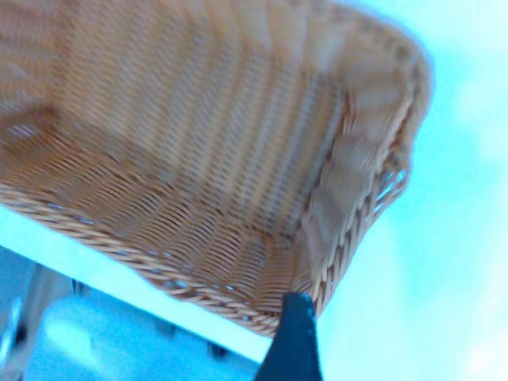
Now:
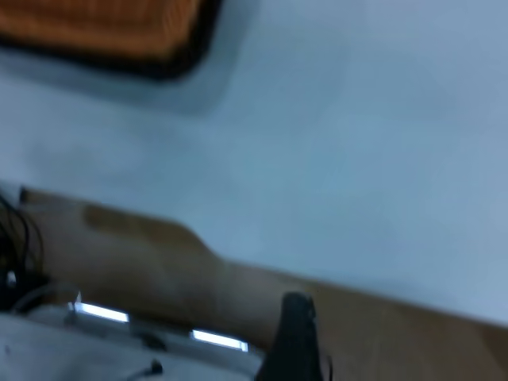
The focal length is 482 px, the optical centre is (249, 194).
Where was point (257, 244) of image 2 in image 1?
out of view
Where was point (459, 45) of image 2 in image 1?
out of view
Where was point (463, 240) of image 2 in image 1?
out of view
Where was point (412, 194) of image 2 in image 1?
out of view
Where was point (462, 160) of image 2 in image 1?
out of view
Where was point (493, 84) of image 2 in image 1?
out of view
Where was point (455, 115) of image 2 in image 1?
out of view
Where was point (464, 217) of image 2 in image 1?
out of view
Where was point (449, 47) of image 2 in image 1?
out of view
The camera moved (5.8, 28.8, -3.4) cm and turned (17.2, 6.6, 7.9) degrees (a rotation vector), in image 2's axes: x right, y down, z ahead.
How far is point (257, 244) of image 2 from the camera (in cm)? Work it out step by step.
Same point in image 1: out of view, so can't triangulate
Estimated depth ~ 43.9 cm
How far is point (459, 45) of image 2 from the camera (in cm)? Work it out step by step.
Same point in image 1: out of view, so can't triangulate
Estimated depth ~ 44.5 cm
